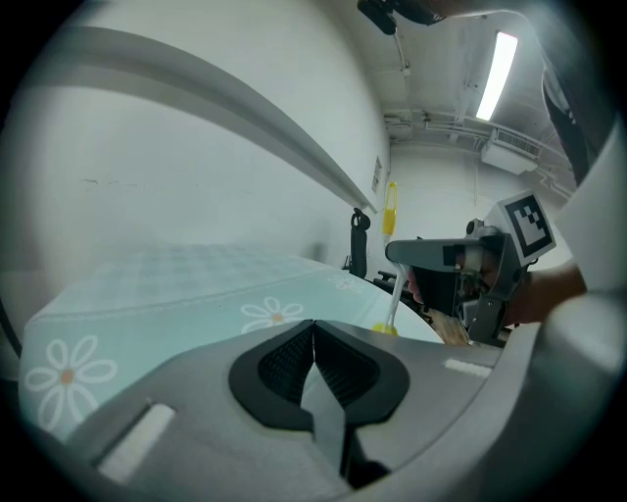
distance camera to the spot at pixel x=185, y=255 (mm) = 458
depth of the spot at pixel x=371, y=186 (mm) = 2099
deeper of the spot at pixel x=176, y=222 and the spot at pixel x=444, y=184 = spot at pixel x=444, y=184
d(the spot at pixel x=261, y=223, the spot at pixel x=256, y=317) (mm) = 742
